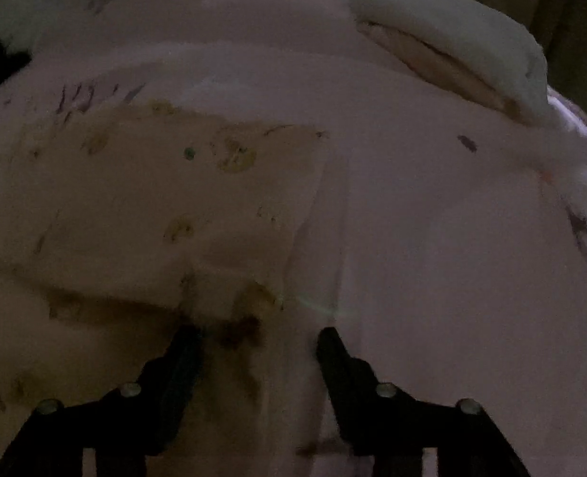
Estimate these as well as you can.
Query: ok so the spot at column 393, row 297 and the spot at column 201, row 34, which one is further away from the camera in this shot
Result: the spot at column 201, row 34
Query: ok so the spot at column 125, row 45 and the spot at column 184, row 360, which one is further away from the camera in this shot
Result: the spot at column 125, row 45
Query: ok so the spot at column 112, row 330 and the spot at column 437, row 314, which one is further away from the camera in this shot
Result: the spot at column 437, row 314
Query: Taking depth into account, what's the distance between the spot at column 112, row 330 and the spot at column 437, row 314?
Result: about 0.155 meters
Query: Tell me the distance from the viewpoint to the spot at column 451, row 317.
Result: about 0.135 meters
